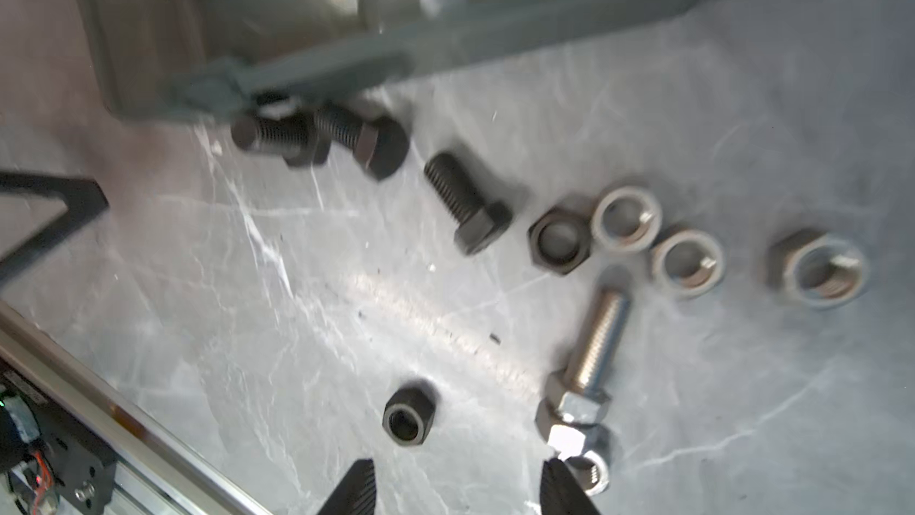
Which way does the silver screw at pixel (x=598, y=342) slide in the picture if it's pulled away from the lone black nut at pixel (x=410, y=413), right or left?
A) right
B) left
A
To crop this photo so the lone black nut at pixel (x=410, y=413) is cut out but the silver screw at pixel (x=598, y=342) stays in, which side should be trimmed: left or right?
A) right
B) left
B
